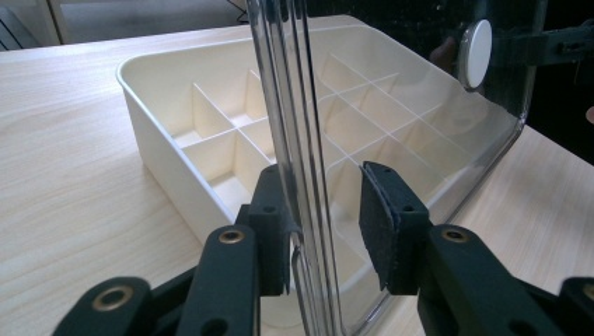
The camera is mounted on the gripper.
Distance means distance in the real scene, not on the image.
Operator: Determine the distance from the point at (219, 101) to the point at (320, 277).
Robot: Approx. 222mm.
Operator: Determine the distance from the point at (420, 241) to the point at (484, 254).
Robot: Approx. 14mm.
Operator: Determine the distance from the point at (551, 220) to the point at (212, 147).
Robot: Approx. 358mm.
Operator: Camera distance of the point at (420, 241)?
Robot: Approx. 75mm.
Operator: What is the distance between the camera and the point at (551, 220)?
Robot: Approx. 323mm.
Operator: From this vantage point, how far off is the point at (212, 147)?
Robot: Approx. 214mm.
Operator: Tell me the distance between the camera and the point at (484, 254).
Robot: Approx. 63mm.
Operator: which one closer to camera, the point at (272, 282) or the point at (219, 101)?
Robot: The point at (272, 282).
